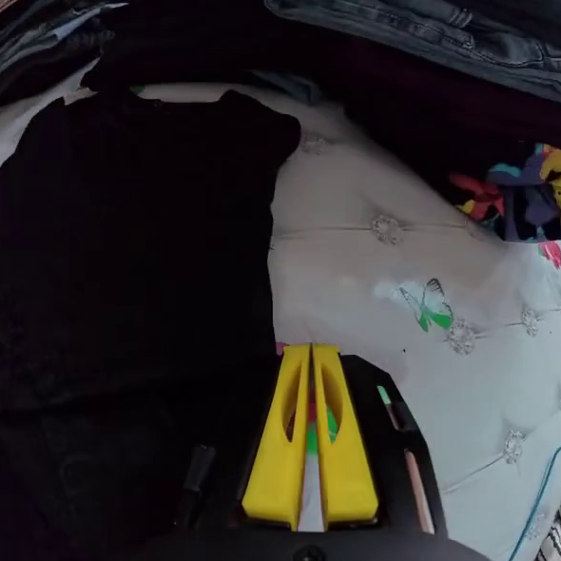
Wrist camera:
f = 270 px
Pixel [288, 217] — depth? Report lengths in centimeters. roughly 24.6cm
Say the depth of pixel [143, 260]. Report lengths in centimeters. roughly 20.9cm
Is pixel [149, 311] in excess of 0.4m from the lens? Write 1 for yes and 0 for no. 0
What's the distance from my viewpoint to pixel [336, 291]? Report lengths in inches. roughly 8.5in
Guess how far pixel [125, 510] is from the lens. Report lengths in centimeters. roughly 12.2cm
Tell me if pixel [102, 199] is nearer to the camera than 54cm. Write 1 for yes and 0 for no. 1
